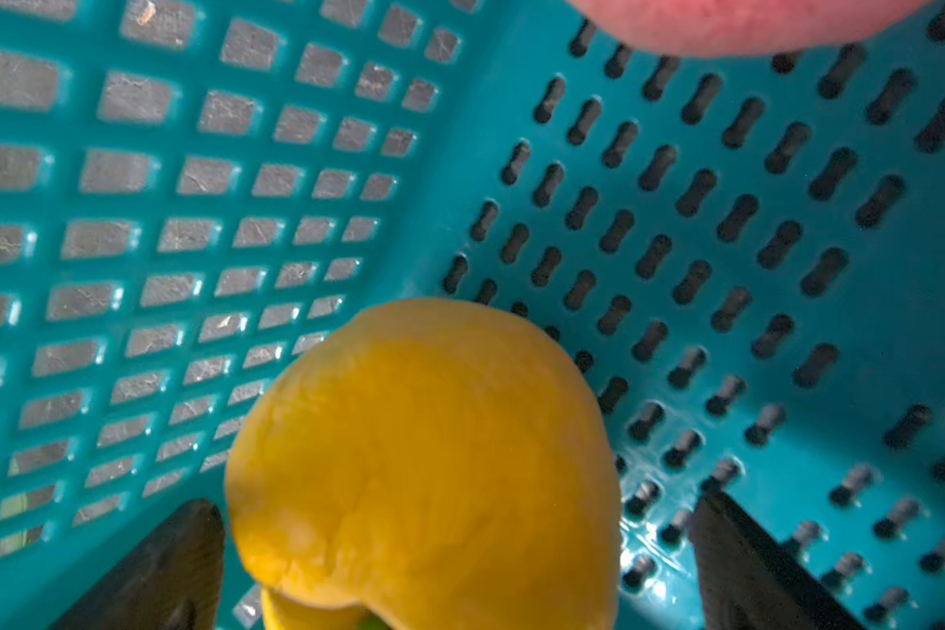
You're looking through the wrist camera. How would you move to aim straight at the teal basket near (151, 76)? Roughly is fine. Left 4 centimeters; up 7 centimeters
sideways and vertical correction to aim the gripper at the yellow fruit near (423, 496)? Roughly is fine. Left 0 centimeters; up 2 centimeters
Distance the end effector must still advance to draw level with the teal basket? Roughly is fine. 1 centimeter
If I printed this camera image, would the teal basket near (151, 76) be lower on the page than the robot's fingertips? No
